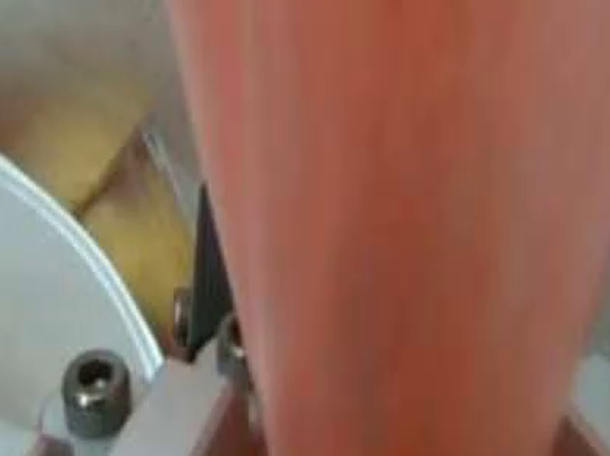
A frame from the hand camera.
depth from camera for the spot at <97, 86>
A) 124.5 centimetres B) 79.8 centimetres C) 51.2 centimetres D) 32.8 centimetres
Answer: D)
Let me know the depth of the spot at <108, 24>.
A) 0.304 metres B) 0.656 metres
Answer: A)
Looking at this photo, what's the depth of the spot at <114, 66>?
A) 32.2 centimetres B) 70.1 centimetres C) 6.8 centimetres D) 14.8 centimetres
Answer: A)
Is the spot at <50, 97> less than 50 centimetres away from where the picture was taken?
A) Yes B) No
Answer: A)
